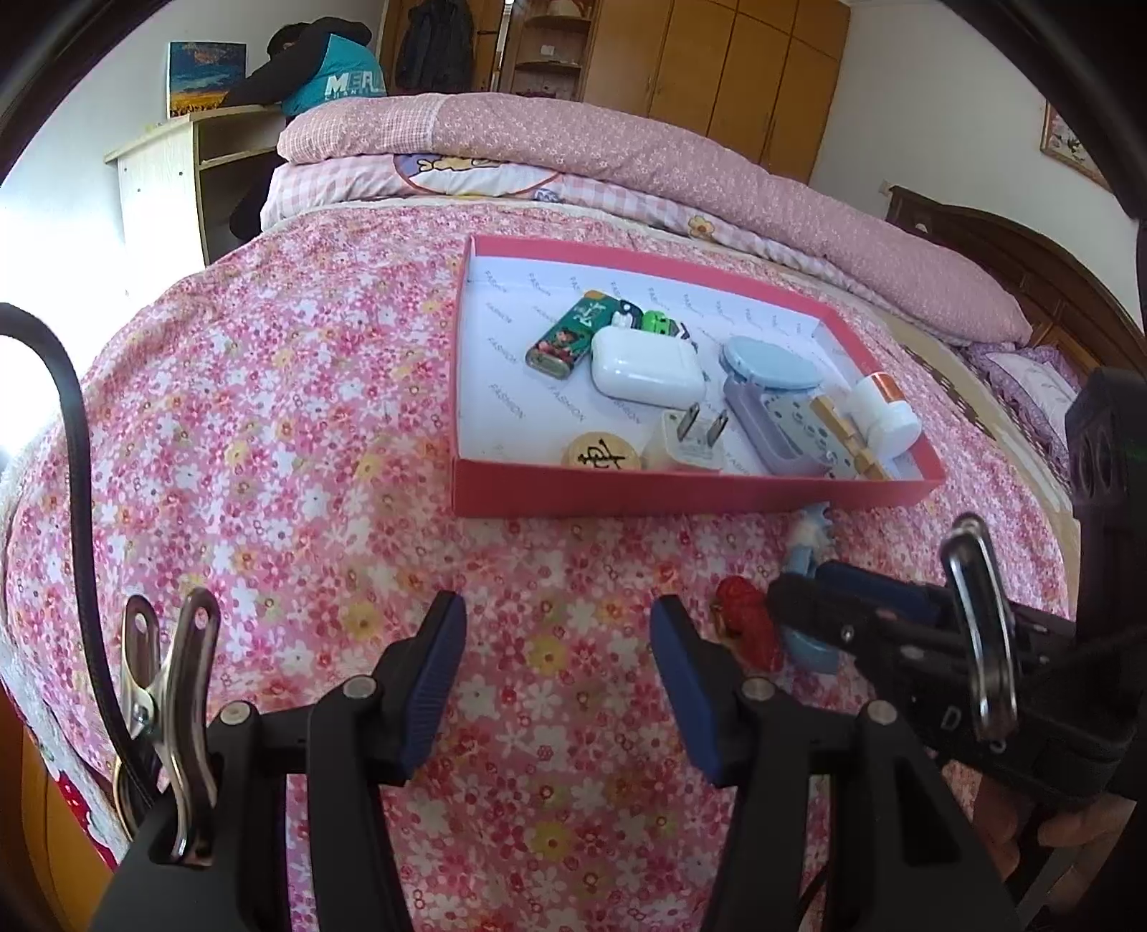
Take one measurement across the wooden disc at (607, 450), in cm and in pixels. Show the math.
True size ≈ 2.8 cm
Endpoints: (566, 448), (636, 452)
Size in the image = sqrt((636 - 566)^2 + (452 - 448)^2) = 70 px
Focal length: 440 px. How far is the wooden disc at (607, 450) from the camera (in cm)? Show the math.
Distance from the camera = focal length * true size / size in the image = 440 * 2.8 / 70 = 17.6 cm
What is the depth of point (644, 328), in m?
0.217
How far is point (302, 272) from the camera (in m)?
0.257
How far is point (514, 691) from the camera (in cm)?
12.5
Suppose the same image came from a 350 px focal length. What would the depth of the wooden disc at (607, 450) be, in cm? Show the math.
Distance from the camera = focal length * true size / size in the image = 350 * 2.8 / 70 = 14.0 cm
